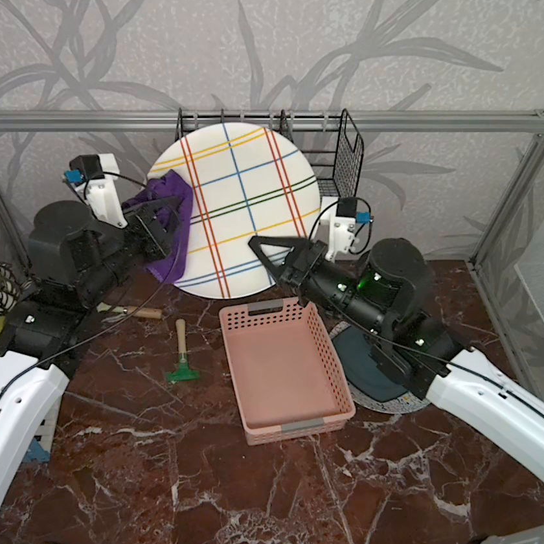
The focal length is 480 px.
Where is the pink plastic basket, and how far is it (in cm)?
(285, 368), 100.2 cm
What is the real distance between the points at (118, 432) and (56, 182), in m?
0.58
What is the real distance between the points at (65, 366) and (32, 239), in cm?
12.9
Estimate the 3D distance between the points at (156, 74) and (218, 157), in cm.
35.0
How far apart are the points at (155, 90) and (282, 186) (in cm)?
43.8
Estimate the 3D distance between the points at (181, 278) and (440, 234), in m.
0.85
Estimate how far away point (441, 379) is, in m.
0.50
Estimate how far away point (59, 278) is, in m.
0.47
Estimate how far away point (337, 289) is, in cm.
57.3
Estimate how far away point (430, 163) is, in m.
1.07
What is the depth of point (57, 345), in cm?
46.4
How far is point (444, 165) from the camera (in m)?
1.07
